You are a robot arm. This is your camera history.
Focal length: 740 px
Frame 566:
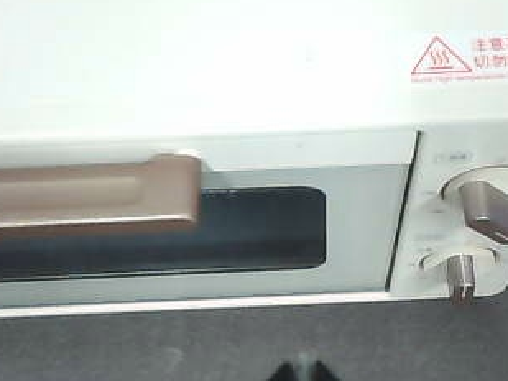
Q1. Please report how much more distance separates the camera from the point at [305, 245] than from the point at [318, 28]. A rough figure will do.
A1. ~8 centimetres

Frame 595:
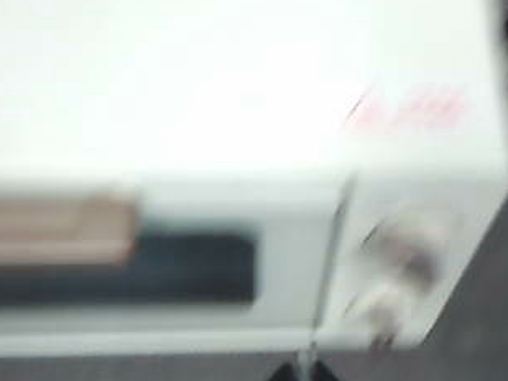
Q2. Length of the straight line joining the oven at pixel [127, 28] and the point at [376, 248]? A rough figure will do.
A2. ~14 centimetres

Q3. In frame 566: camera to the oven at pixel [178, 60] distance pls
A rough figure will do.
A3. ~27 centimetres

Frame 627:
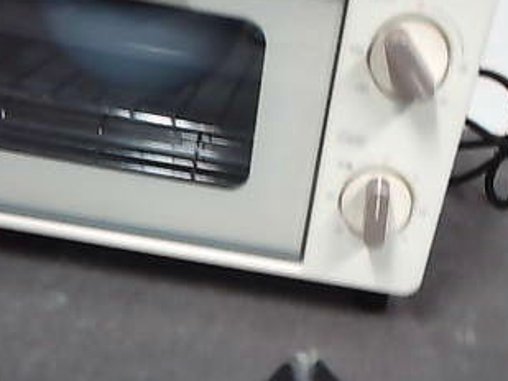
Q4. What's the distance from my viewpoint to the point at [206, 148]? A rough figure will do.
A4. ~37 centimetres

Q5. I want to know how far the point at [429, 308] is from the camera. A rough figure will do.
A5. ~43 centimetres

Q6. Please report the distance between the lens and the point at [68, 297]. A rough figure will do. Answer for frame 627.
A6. ~39 centimetres

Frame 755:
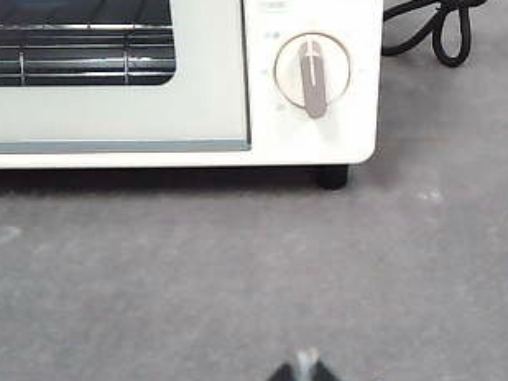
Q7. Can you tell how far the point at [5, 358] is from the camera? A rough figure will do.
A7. ~30 centimetres

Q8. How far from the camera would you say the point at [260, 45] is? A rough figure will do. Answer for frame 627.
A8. ~35 centimetres

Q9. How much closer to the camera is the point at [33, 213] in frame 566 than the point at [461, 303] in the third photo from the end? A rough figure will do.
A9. 20 centimetres

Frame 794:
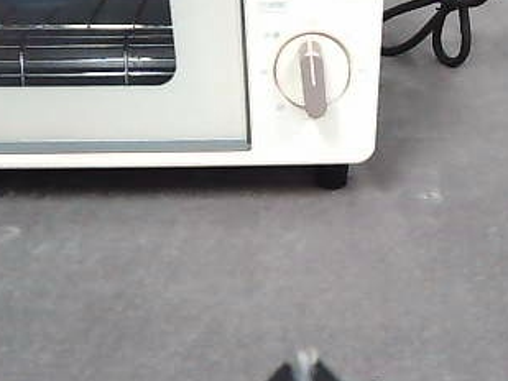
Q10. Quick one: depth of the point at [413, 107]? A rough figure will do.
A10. ~51 centimetres

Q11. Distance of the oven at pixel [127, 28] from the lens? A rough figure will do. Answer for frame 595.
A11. ~30 centimetres

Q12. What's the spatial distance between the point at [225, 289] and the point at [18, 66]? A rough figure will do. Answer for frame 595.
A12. ~14 centimetres

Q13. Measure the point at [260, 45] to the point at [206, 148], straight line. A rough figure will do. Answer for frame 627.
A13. ~6 centimetres

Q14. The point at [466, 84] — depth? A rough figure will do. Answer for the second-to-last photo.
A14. ~54 centimetres

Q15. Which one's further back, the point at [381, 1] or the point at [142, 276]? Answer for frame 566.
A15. the point at [142, 276]

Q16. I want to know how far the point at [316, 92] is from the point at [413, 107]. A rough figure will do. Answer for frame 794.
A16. ~17 centimetres

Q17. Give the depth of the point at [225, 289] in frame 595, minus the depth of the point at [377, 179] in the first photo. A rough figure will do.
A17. 8 centimetres

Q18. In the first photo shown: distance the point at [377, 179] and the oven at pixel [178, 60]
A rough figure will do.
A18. ~9 centimetres

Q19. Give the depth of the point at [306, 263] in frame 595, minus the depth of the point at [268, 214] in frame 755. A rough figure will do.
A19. -5 centimetres

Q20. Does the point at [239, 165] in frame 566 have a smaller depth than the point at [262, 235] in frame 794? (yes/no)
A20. yes

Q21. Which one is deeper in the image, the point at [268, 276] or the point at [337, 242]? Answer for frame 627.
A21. the point at [268, 276]

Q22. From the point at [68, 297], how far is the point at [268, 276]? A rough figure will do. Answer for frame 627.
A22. ~12 centimetres

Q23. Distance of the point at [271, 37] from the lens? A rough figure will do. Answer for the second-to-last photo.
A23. ~35 centimetres

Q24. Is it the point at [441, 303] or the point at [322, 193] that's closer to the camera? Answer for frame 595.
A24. the point at [322, 193]

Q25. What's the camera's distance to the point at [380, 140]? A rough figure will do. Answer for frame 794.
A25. ~47 centimetres

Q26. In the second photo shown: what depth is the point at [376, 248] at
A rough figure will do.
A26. ~32 centimetres

